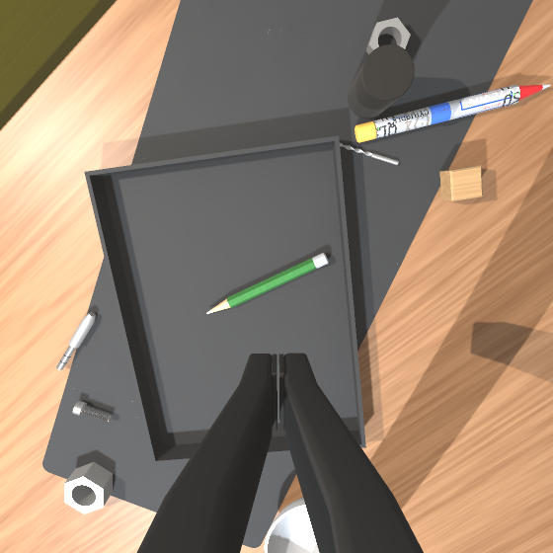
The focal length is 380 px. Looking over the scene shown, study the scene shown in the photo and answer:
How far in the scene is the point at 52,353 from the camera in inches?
14.31

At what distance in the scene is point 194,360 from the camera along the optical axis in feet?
1.162

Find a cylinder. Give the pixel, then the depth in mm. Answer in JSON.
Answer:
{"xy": [380, 81], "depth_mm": 235}

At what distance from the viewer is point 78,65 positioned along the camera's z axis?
0.304 metres

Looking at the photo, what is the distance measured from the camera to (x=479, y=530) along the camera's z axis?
0.386 metres

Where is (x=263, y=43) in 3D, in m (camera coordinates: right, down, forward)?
(-0.010, -0.178, 0.293)

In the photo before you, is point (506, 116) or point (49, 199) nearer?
point (506, 116)

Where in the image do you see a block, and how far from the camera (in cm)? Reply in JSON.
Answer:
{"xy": [461, 184], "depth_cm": 28.8}

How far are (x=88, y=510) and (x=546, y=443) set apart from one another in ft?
1.460

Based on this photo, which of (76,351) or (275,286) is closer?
(275,286)

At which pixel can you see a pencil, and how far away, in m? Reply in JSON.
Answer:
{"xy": [273, 282], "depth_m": 0.324}

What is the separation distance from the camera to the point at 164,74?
0.989 ft

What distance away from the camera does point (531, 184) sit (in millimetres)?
307

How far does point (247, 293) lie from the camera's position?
1.072ft

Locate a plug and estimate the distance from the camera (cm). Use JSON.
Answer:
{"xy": [77, 339], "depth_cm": 34.8}

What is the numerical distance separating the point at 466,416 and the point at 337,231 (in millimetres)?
213

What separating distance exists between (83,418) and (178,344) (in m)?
0.129

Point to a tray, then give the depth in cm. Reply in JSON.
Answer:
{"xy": [214, 256], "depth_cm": 33.0}

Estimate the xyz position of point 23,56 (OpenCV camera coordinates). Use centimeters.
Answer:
(-42.6, -37.0, 64.6)

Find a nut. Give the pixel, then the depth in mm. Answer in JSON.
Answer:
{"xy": [390, 29], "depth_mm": 279}

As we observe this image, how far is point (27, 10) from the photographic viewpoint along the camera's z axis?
579 millimetres

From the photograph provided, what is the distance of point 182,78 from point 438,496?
447mm
